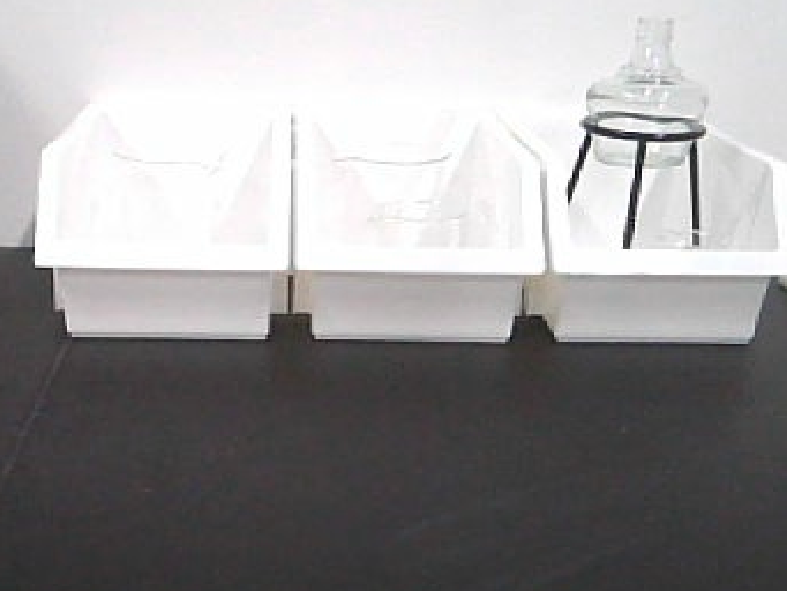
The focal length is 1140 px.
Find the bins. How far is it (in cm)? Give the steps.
Location: (407, 289)
Opposite edges: (294, 226), (538, 226)
Span in pixels = 538 - 294 = 244 px
Actual span ≈ 15.0 cm
Depth = focal length · actual span / span in pixels = 1140 · 15.0 / 244 = 70.1 cm
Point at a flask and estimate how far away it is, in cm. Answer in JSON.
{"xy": [645, 100], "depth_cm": 71.6}
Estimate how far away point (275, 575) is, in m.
0.467
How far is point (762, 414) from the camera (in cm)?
63.3
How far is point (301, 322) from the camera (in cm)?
75.0
